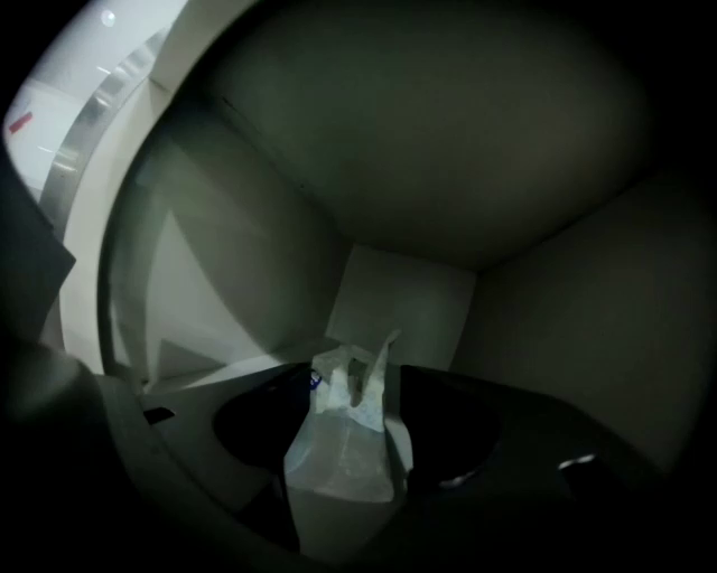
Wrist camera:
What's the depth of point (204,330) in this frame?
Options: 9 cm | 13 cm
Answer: 13 cm
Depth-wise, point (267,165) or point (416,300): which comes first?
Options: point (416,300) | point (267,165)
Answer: point (267,165)
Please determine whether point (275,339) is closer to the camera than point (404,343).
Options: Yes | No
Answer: Yes
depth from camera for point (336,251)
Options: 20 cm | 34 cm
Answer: 34 cm
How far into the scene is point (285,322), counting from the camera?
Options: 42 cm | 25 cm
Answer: 25 cm
